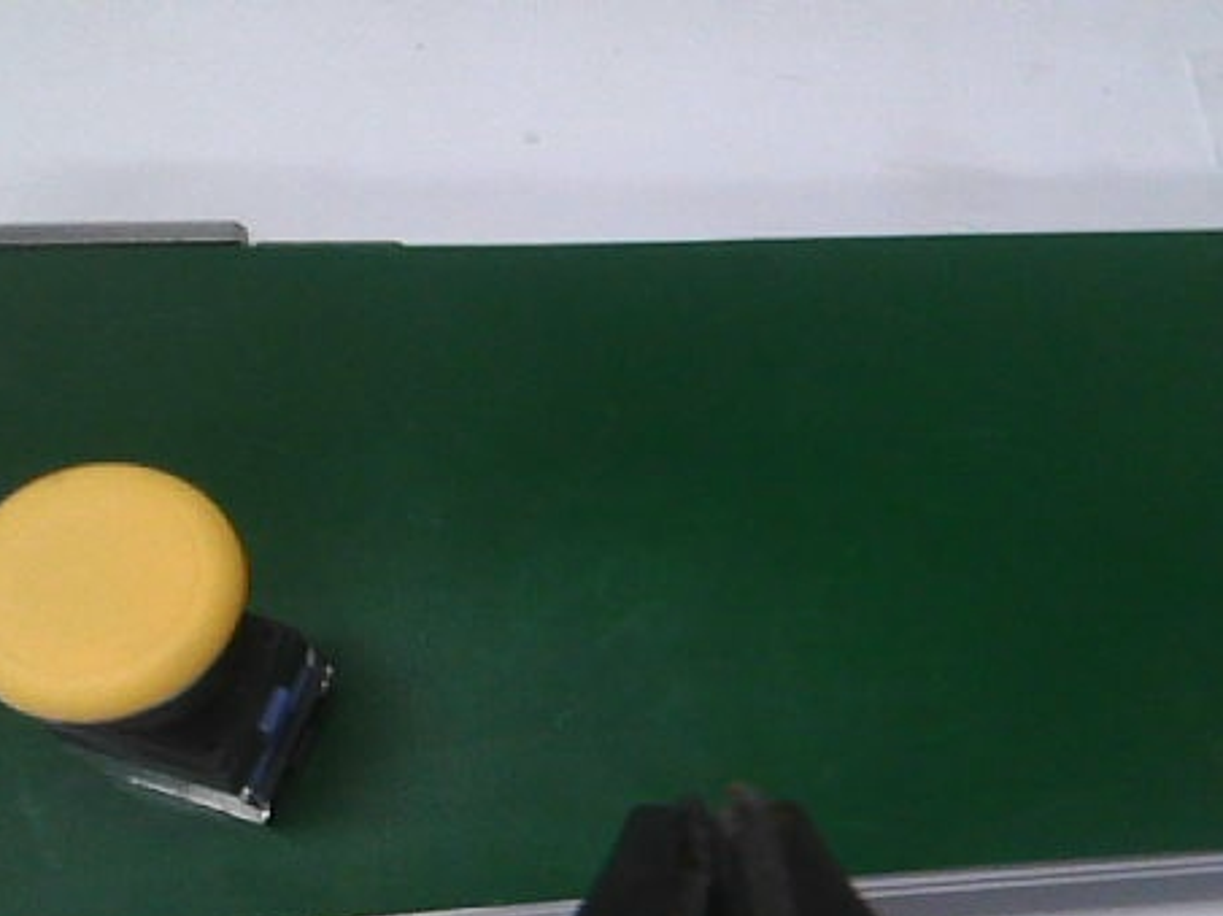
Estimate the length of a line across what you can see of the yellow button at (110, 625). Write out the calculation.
True size ≈ 3.9 cm
Edges: (50, 474), (144, 709)
Apparent size = √((144 − 50)² + (709 − 474)²) = 253 px
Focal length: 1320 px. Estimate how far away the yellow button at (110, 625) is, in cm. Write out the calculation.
Depth = focal length × true size ÷ apparent size = 1320 × 3.9 ÷ 253 = 20.3 cm
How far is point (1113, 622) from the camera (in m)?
0.278
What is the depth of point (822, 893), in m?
0.097
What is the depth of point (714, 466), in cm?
28.4
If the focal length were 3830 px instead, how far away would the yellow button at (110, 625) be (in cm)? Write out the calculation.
Depth = focal length × true size ÷ apparent size = 3830 × 3.9 ÷ 253 = 59.0 cm
